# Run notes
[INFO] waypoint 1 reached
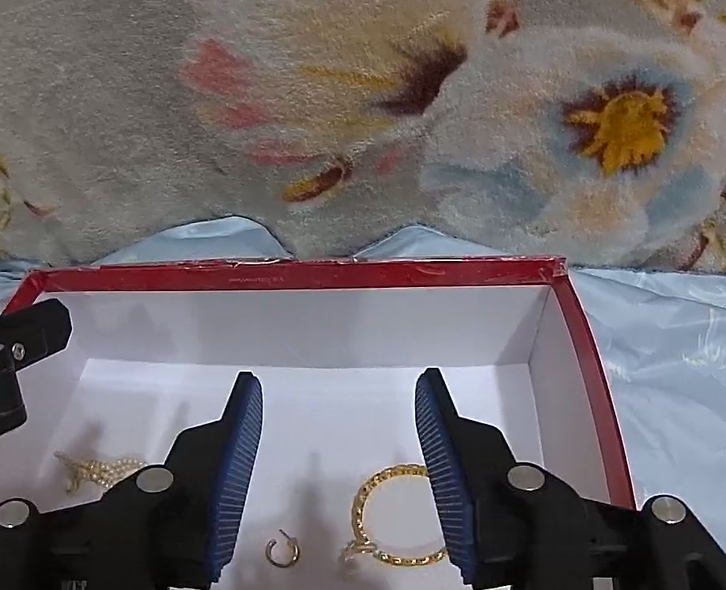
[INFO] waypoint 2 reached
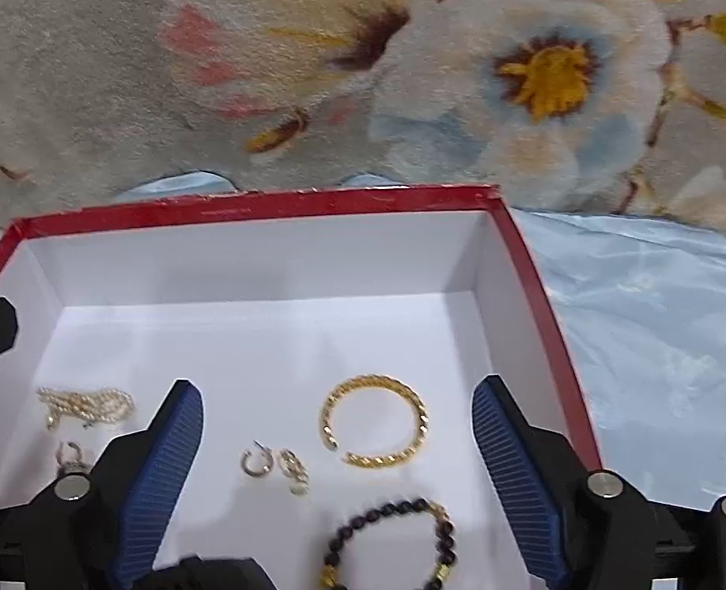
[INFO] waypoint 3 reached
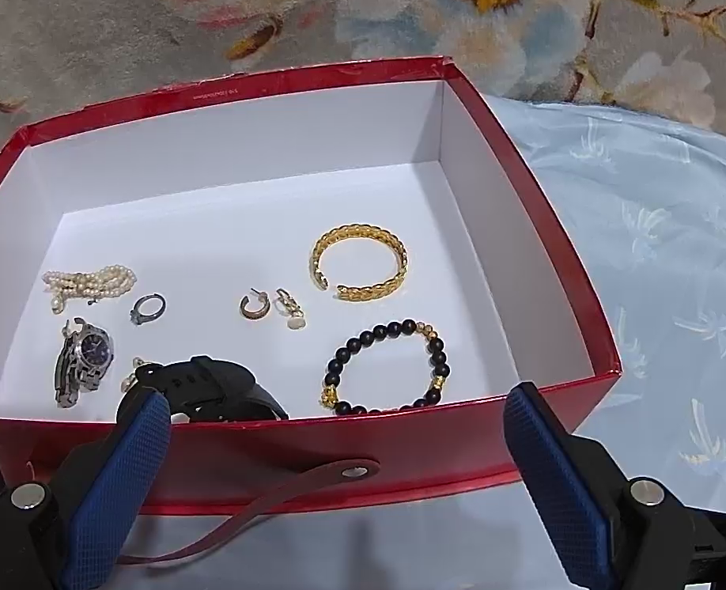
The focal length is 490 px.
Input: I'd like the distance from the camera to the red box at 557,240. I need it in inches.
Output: 7.9
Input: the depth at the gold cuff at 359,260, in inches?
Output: 12.2
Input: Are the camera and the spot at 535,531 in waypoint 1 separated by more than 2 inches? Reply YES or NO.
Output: YES
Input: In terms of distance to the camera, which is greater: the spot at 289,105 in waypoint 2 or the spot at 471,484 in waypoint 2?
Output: spot at 289,105 in waypoint 2
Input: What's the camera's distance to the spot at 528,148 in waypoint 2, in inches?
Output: 13.2
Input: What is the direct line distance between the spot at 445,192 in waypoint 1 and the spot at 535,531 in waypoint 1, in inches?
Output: 10.7
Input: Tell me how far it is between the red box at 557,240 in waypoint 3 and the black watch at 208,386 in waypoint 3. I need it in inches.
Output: 6.2
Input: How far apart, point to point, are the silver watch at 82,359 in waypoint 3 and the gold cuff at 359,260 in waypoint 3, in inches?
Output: 7.1
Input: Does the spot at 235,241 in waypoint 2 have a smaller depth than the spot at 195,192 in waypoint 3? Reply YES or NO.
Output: YES
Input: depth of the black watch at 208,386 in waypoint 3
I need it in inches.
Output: 7.3
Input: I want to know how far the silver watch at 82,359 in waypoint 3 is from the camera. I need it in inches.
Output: 9.9
